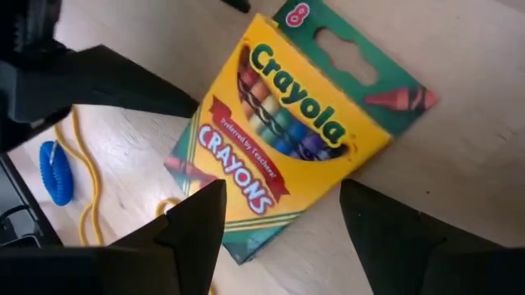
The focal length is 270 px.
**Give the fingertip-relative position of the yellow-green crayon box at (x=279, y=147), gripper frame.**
Move the gripper 0.3 cm to the left, 1.5 cm up and 1.0 cm forward.

